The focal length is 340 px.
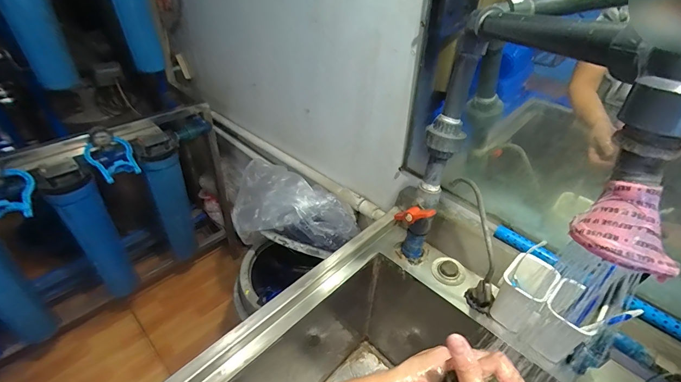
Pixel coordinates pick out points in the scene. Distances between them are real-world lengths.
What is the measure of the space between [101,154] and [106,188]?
40.1cm

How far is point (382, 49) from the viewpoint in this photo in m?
0.744

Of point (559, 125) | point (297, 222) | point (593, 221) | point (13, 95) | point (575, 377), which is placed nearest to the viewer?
point (593, 221)

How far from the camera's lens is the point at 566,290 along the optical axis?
0.550 m

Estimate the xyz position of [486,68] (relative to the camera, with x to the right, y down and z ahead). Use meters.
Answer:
(0.270, -0.228, 0.613)

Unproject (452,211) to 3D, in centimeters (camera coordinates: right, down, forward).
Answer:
(25.5, 4.7, 75.5)

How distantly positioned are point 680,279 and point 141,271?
195.2cm

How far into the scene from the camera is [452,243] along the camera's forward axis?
0.725 metres

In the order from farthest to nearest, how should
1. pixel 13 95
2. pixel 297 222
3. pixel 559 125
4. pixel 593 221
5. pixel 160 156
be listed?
pixel 13 95 > pixel 559 125 > pixel 160 156 > pixel 297 222 > pixel 593 221

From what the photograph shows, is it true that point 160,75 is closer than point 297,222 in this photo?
No

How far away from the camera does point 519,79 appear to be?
241.0 centimetres

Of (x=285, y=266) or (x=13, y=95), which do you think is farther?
(x=13, y=95)

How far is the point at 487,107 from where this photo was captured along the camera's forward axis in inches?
26.44

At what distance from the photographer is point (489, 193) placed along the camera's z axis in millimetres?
705

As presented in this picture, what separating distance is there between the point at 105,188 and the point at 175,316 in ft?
2.236

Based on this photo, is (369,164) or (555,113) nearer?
(369,164)

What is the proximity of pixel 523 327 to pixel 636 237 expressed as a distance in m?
0.418

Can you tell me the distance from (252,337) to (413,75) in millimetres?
594

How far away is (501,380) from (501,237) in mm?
423

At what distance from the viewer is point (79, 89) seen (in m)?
1.349

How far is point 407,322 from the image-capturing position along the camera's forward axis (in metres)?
1.009

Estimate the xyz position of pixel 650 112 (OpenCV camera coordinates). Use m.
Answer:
(0.203, -0.051, 0.213)

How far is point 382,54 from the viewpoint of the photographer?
75.1 cm
